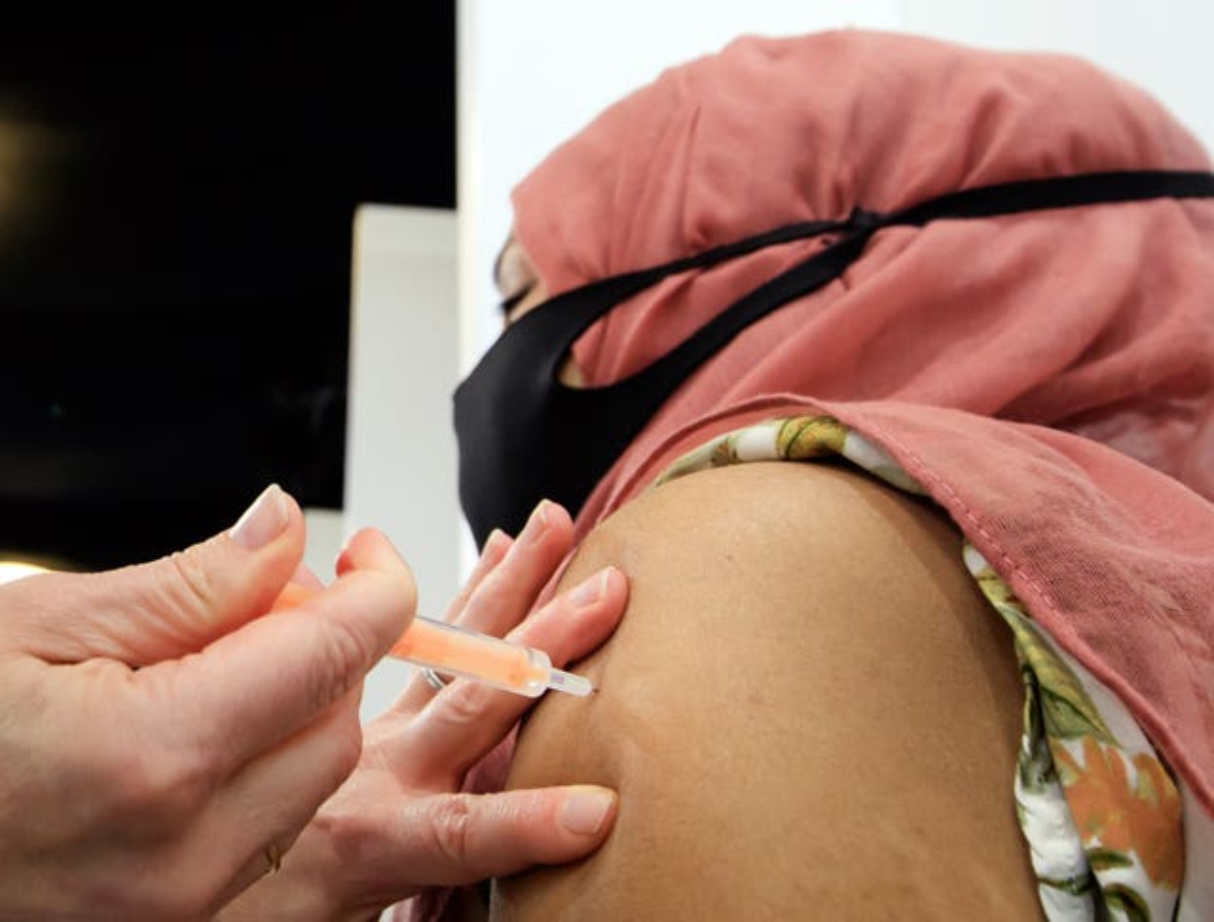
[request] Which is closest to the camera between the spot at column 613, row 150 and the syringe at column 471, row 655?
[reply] The syringe at column 471, row 655.
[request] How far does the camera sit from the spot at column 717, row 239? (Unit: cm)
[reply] 70.7 centimetres.
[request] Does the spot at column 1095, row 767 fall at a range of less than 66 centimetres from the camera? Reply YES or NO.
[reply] YES.
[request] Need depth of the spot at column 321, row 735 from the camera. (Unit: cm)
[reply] 45.5 centimetres.
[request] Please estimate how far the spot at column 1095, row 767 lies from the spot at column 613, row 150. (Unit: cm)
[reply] 37.0 centimetres.
